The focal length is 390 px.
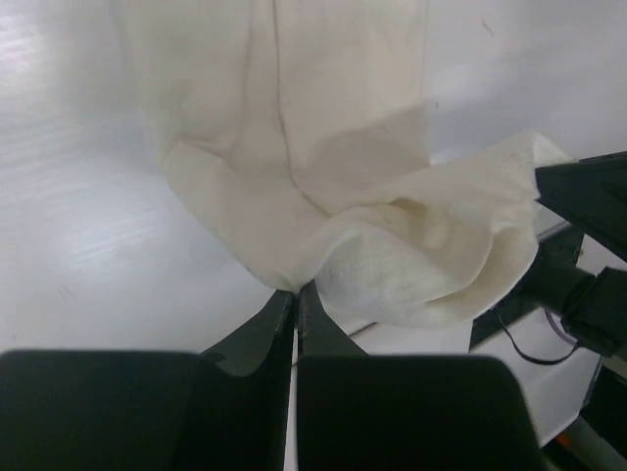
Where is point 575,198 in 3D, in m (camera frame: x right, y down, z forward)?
(0.135, -0.021, 0.196)

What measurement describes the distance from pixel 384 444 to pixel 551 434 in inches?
40.39

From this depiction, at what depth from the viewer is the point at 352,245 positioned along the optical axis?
0.500 ft

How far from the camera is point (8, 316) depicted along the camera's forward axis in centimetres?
22.2

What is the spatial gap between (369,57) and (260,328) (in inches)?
9.16

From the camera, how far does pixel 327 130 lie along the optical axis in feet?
0.87

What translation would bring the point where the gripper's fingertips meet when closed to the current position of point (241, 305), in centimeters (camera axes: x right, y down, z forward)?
(-5.0, 3.5, 14.8)

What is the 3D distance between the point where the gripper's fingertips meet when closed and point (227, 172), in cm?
11.7

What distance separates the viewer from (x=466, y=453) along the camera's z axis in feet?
0.10

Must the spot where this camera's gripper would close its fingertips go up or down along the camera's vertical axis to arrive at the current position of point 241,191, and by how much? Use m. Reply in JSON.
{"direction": "up", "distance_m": 0.046}

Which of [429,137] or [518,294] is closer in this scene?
[429,137]

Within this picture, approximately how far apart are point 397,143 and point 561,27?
0.21m

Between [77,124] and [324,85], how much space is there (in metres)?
0.15

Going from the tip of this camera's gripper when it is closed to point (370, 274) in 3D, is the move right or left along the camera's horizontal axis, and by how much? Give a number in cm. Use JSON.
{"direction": "right", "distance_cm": 2.9}

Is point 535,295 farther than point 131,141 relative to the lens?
Yes

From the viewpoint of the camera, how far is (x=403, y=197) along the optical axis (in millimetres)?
187

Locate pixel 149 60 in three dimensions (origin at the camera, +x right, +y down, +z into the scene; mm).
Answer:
(-88, -96, 205)

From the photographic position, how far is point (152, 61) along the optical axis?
0.674ft

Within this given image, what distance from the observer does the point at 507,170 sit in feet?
0.63

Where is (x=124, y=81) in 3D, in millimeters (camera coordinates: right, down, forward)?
(-101, -84, 203)

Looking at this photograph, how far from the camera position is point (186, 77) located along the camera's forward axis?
0.709 ft

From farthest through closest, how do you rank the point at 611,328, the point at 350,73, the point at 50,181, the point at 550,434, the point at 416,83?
the point at 550,434
the point at 611,328
the point at 416,83
the point at 350,73
the point at 50,181

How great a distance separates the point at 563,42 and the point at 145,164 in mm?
386

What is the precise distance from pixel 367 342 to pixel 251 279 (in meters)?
0.15

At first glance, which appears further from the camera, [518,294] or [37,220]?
[518,294]

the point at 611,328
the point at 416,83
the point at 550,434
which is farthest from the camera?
the point at 550,434

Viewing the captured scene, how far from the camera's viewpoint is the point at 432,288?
158mm
